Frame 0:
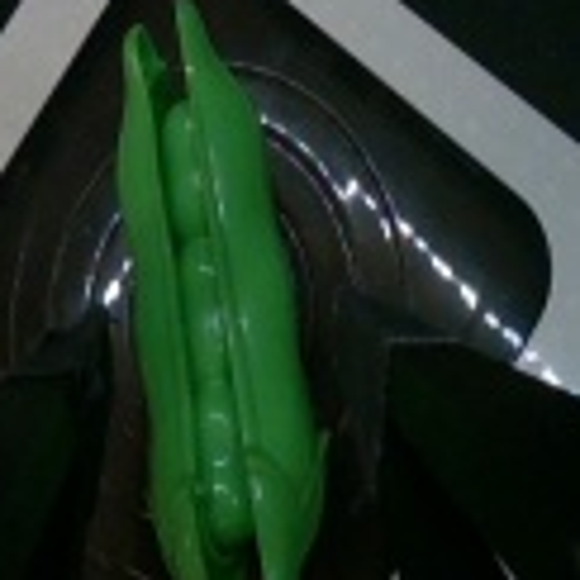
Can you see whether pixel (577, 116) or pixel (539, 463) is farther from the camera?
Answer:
pixel (577, 116)
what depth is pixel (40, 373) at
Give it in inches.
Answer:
4.3
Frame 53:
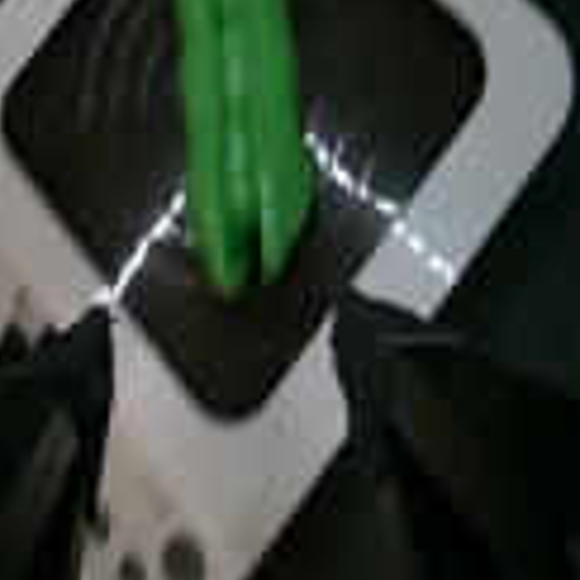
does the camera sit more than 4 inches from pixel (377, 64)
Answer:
yes
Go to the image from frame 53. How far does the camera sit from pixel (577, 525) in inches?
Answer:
3.1
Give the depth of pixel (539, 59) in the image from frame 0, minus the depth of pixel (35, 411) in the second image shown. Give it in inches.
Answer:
3.8
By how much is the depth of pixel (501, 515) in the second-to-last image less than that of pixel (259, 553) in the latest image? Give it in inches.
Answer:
3.9
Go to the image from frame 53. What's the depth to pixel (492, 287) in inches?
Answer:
8.9
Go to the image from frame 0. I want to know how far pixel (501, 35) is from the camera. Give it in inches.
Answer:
7.8
